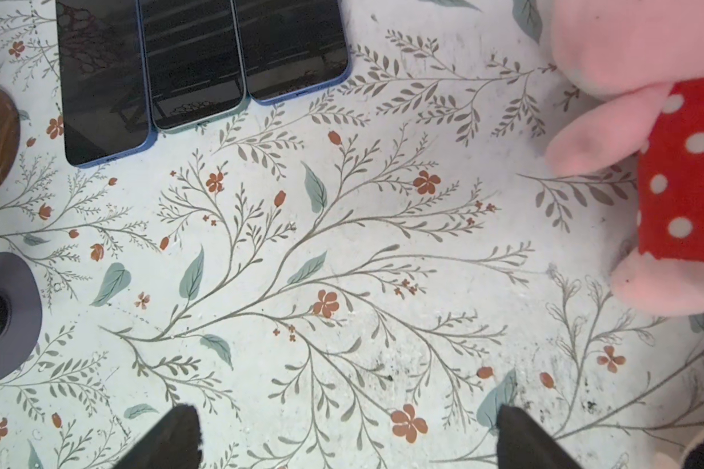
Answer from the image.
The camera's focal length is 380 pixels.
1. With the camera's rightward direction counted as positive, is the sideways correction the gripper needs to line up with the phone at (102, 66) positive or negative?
negative
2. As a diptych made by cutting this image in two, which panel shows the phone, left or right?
left
